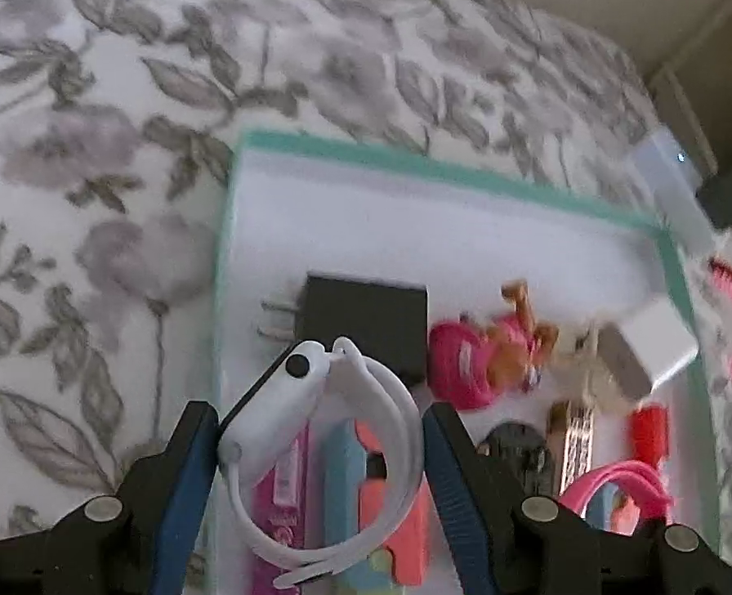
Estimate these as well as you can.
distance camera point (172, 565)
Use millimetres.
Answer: From the lens, point (172, 565) is about 70 millimetres away.
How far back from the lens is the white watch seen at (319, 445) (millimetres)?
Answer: Looking through the camera, the white watch seen at (319, 445) is about 195 millimetres away.
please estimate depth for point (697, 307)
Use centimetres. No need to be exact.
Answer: From the viewpoint of this photo, point (697, 307) is 34 centimetres away.
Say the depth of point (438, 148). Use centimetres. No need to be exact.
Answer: Point (438, 148) has a depth from the camera of 29 centimetres.
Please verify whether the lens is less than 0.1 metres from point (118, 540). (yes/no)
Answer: yes
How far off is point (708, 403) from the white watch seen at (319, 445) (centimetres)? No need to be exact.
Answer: The distance separating the white watch seen at (319, 445) and point (708, 403) is roughly 25 centimetres.
